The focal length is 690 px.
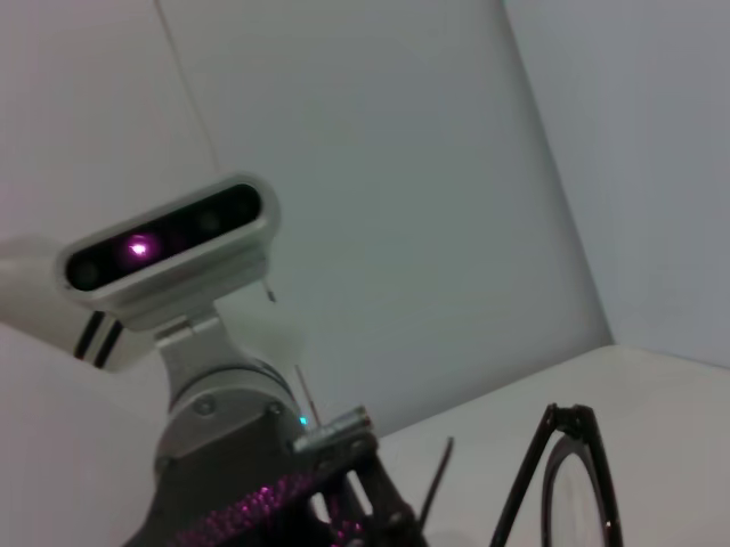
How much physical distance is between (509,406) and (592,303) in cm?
17.0

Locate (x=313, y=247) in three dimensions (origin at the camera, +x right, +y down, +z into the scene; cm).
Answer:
(-6.1, -2.8, 70.7)

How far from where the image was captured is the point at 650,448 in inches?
20.46

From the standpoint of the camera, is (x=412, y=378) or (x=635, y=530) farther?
(x=412, y=378)

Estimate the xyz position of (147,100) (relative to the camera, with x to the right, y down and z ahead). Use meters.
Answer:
(-0.212, -0.164, 0.655)

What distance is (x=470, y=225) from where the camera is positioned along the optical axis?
735 millimetres

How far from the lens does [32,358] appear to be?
67.9 centimetres

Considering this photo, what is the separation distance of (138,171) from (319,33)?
0.722ft

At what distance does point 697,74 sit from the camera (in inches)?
20.01

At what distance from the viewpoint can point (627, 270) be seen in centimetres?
68.5

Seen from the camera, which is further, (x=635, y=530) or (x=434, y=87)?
(x=434, y=87)

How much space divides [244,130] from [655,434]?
45.5cm

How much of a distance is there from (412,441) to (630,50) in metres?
0.400

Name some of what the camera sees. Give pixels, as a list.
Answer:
- black glasses (570, 491)

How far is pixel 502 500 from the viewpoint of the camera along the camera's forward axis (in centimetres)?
51.5

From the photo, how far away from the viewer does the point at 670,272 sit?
628 millimetres

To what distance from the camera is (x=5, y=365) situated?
0.675 metres
